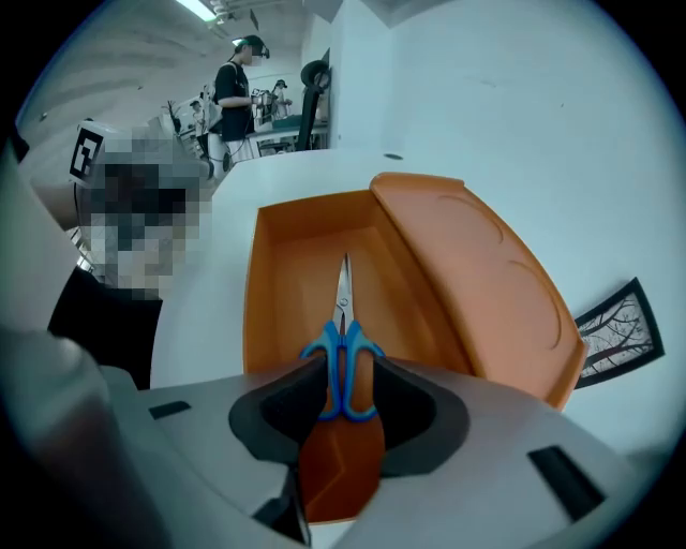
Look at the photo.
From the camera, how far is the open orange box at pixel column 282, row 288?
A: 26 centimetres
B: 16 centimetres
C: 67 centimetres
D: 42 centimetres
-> B
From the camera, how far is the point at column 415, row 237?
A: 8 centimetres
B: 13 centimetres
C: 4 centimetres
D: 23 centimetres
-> B
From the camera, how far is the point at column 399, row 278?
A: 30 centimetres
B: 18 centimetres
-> B
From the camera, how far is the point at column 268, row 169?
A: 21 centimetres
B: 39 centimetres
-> B
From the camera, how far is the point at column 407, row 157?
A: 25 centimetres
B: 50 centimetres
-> B
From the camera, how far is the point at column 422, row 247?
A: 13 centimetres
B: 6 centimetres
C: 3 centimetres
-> A
